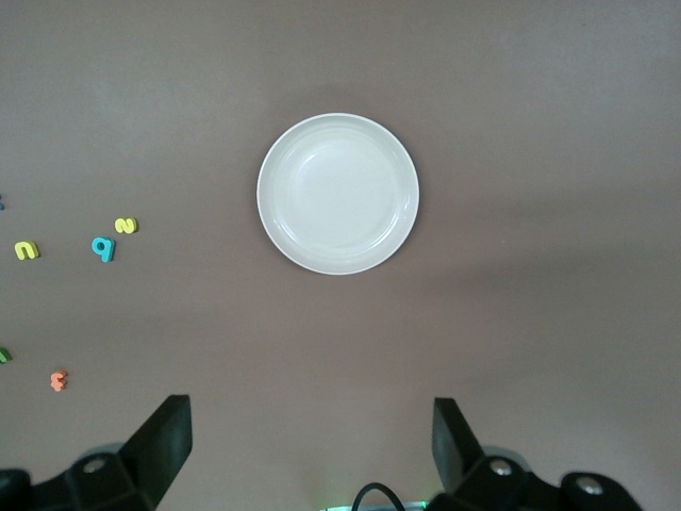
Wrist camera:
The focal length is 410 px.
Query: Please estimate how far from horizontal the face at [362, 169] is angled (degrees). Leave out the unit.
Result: 2
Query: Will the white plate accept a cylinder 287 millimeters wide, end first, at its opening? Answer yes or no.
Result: no
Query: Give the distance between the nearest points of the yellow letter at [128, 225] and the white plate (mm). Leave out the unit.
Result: 168
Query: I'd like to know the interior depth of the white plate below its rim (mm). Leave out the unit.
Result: 17
